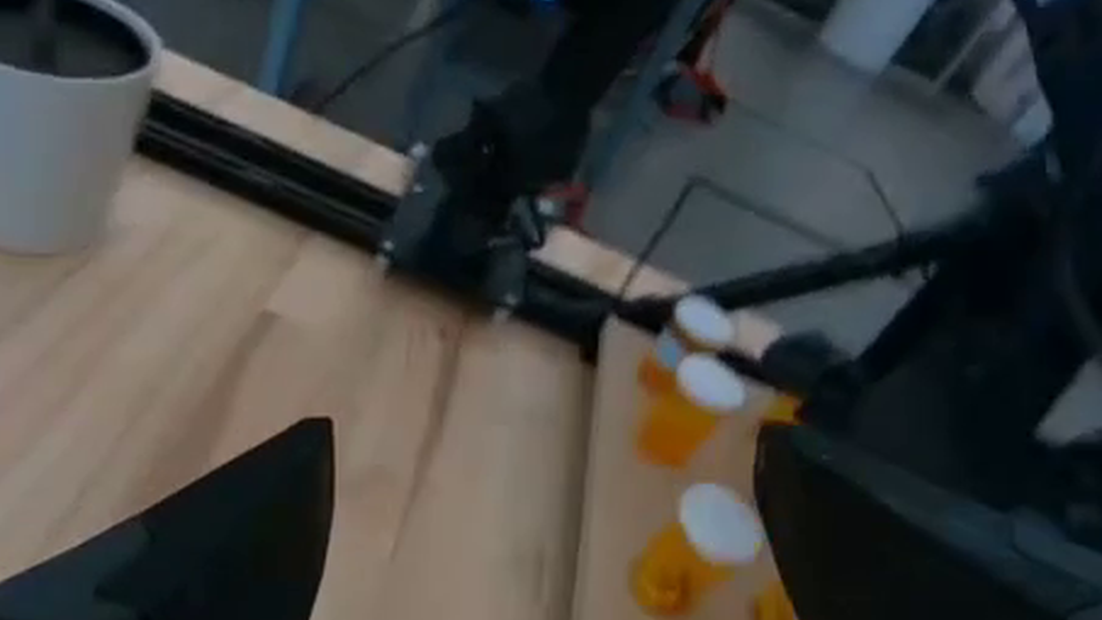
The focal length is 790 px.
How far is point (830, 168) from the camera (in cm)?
462.1
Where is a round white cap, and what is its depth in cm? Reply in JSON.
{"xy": [711, 382], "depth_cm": 51.3}
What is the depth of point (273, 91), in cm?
244.3
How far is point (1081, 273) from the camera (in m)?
0.316
